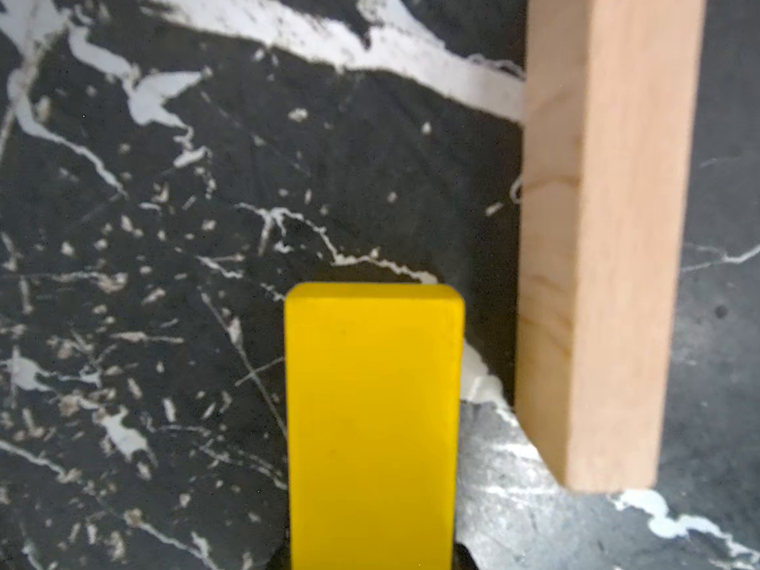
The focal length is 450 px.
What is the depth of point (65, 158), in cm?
8.2
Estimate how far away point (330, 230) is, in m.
0.085
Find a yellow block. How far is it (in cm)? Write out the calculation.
Position in the image: (370, 338)
Edges: (289, 489), (455, 489)
Apparent span = 455 - 289 = 166 px
Physical span ~ 2.8 cm
Depth = focal length * physical span / apparent span = 450 * 2.8 / 166 = 7.6 cm
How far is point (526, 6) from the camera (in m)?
0.077
